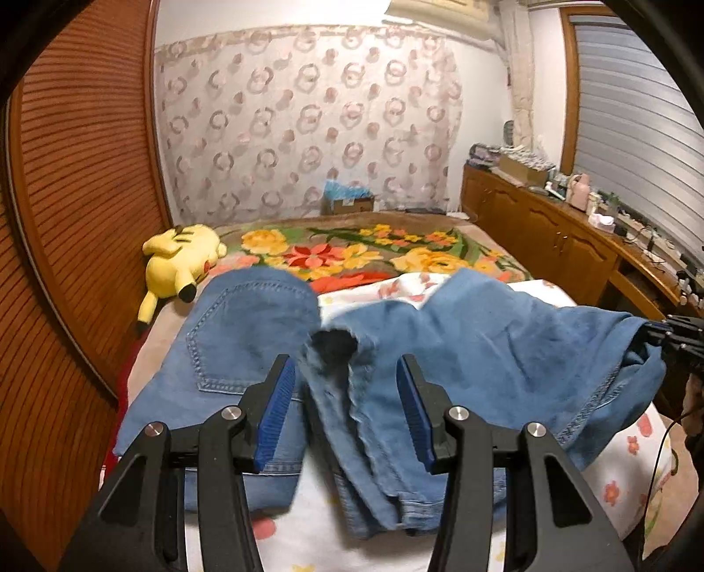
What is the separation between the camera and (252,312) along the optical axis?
29.1cm

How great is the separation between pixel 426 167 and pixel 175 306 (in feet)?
6.292

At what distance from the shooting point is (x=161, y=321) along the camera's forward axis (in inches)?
26.87

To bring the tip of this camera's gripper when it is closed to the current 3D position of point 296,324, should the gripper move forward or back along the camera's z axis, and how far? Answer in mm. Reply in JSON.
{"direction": "forward", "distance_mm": 160}

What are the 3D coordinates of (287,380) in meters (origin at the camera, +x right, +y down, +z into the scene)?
(-0.023, 0.034, 0.104)

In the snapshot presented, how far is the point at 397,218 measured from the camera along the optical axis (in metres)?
1.383

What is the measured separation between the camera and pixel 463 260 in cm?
105.3

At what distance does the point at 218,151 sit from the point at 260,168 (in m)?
0.346

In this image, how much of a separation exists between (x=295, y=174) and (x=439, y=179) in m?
1.107

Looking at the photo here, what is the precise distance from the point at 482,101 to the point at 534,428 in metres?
2.461

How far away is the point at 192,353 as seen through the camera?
25.6 centimetres

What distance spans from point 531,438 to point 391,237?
1.196 meters

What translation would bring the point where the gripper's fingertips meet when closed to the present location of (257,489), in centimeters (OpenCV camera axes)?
(-6.6, 11.4, 3.2)

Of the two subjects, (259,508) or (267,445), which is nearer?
(267,445)

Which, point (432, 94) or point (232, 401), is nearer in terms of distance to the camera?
point (232, 401)

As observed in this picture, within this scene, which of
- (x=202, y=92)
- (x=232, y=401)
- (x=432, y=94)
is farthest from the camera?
(x=432, y=94)

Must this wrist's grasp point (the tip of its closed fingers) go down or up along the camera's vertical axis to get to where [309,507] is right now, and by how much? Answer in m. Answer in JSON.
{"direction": "down", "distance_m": 0.144}

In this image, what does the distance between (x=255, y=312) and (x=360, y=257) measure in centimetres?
80.4

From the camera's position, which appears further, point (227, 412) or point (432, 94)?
point (432, 94)

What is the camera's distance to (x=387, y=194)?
6.484 ft

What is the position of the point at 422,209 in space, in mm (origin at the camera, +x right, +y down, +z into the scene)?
(615, -682, 2013)

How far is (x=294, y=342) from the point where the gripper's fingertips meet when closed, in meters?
0.152

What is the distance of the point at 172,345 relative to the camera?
26.4cm

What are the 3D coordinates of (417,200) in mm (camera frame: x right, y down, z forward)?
(579, -758, 2010)

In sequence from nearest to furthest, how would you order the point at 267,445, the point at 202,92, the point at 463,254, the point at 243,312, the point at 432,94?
the point at 267,445 → the point at 243,312 → the point at 463,254 → the point at 202,92 → the point at 432,94

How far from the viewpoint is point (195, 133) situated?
1.448 metres

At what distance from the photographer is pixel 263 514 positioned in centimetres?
16.6
